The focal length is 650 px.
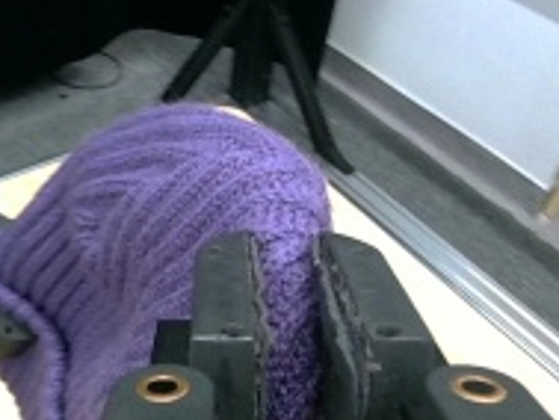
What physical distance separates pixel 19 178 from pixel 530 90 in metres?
1.19

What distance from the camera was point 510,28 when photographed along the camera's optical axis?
1.42 meters

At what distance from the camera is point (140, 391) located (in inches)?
2.62

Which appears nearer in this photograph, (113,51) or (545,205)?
(545,205)

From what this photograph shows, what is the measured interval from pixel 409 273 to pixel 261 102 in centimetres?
122.3

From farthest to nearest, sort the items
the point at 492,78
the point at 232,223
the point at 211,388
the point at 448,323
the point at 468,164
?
the point at 468,164 > the point at 492,78 > the point at 448,323 > the point at 232,223 > the point at 211,388

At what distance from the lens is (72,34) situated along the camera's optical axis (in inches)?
63.65

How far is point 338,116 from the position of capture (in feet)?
5.67

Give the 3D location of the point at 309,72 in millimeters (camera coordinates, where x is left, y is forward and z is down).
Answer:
(-63, 1496, -312)

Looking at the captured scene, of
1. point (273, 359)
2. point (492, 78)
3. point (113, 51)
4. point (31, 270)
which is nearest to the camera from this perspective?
point (273, 359)

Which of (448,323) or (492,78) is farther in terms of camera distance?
(492,78)

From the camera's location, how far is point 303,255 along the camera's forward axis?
0.11 metres

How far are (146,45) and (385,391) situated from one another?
1934 mm

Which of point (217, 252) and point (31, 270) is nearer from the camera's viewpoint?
point (217, 252)

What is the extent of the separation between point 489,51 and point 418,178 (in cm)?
32.0

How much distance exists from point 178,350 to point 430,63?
1.61m

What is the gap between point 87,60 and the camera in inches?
70.73

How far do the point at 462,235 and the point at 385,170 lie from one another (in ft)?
0.83

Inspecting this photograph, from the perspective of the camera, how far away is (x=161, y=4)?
173.8 centimetres

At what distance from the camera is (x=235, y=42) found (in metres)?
1.58

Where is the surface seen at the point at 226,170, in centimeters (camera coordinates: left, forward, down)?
(1.2, 13.6, -0.8)

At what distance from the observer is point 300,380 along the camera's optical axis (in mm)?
94

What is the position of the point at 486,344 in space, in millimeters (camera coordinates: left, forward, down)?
(-152, 483, 100)
